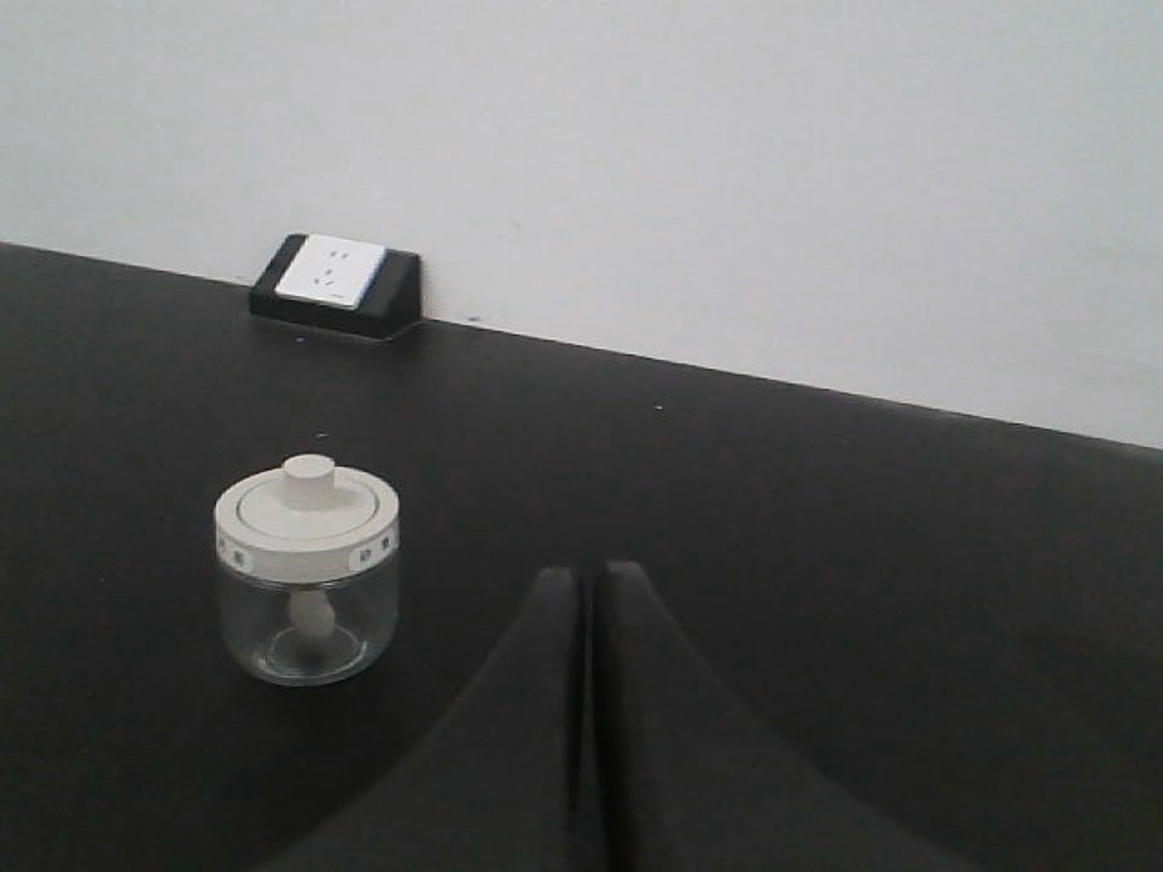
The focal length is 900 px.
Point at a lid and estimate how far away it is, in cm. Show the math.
Pixel: (304, 522)
Edge pixels: (215, 518), (397, 518)
Apparent size = 397 - 215 = 182 px
True size ≈ 7.9 cm
Distance = focal length * true size / apparent size = 900 * 7.9 / 182 = 39.1 cm
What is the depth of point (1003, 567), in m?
0.593
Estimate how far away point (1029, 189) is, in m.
0.766
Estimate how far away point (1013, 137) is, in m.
0.755
